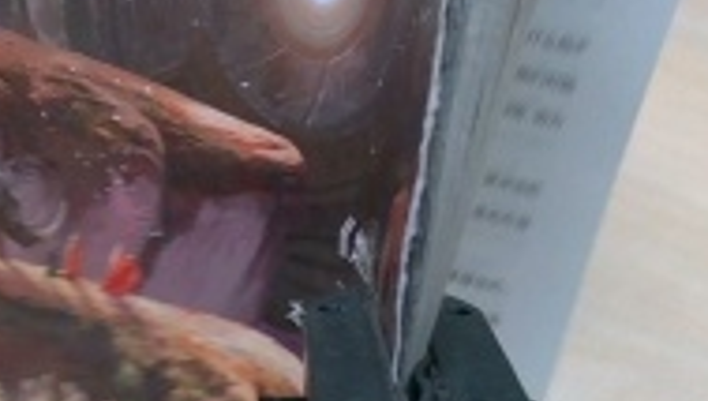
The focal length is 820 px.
What depth would a depth sensor at the camera report for the point at (50, 9)?
0.144 m

Which is the far one, the point at (331, 144) or the point at (593, 309)?
the point at (593, 309)

How far into the scene is the point at (601, 395), counting from the camera?
0.247 m

Camera-to-point at (691, 35) range?
0.415 m

Find the difference in distance from the camera, the point at (256, 155) versus the point at (451, 331).
0.037 m

So how far is the point at (601, 395) from the point at (256, 155)?
0.157 m

